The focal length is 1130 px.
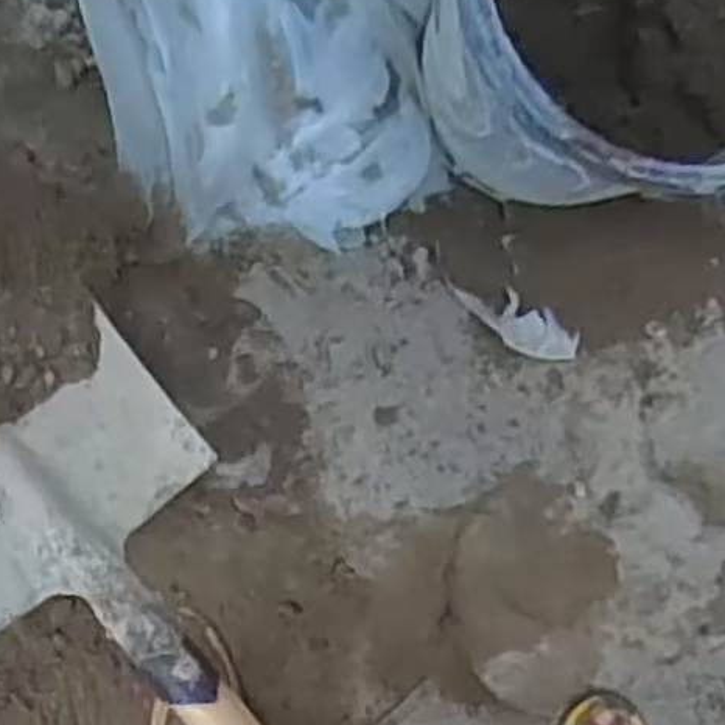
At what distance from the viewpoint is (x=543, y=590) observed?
44.63 inches

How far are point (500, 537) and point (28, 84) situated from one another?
60.8 centimetres

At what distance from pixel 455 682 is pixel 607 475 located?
25.1cm

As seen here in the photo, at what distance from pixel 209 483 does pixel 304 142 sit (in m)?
0.32

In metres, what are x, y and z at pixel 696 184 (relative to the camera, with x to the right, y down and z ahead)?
(0.216, -0.115, 0.779)

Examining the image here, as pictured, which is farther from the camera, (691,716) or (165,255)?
(691,716)

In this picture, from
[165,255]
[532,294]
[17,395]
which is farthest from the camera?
[532,294]

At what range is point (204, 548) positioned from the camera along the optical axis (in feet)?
3.50

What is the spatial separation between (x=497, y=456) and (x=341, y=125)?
34.1 centimetres

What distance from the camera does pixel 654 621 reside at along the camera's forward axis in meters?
1.15

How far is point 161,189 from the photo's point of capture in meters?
0.99

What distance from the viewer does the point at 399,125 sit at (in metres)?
1.07

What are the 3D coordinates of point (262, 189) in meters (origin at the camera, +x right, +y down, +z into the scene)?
(-0.092, -0.156, 1.029)

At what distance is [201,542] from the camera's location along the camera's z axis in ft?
3.49

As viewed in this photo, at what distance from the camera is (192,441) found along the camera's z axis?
783 millimetres

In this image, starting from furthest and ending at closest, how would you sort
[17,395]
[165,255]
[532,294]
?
[532,294] → [165,255] → [17,395]

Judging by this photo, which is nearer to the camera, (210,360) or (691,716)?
(210,360)

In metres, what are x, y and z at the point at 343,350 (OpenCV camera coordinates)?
(-0.019, -0.010, 1.036)

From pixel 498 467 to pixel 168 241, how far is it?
37.7 cm

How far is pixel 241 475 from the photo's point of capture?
40.24 inches

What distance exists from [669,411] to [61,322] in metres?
0.61

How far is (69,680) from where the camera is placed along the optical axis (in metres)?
1.11

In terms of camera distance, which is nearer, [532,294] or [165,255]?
[165,255]
